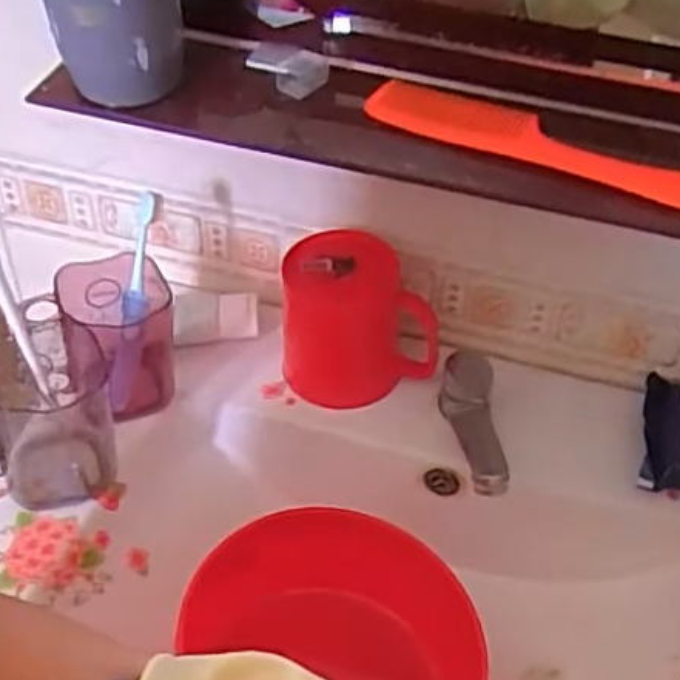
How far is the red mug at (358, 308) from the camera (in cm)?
65.5
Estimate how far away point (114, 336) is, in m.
0.60
